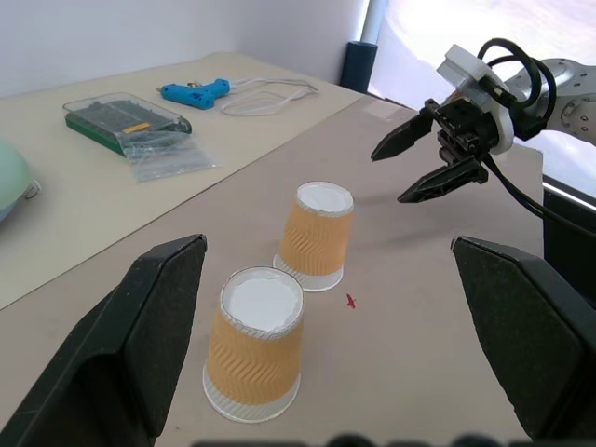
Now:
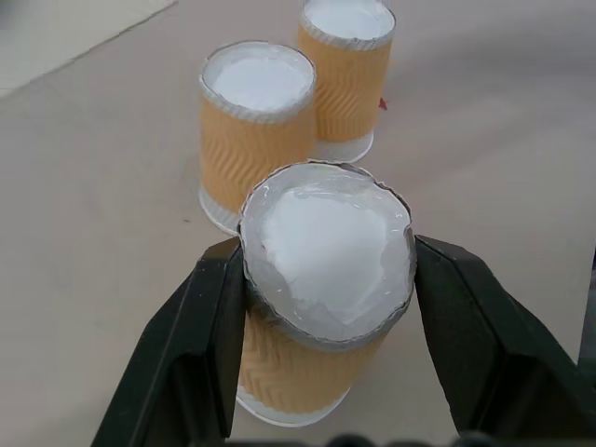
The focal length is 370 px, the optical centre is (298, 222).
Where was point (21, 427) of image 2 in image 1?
out of view
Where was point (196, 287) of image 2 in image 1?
on the gripper
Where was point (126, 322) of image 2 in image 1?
out of view
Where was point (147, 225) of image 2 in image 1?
hidden
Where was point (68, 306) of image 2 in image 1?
out of view
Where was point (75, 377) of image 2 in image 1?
out of view
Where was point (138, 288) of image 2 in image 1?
out of view
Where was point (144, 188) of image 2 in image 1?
hidden
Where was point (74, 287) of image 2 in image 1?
out of view
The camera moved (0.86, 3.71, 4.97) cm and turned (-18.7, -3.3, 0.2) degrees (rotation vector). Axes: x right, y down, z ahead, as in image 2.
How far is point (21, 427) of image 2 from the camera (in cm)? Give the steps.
In image 1: out of view, so can't triangulate
Estimated depth: about 15.2 cm
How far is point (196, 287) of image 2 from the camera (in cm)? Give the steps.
In image 1: it moves with the camera, so can't triangulate
Estimated depth: about 7.2 cm
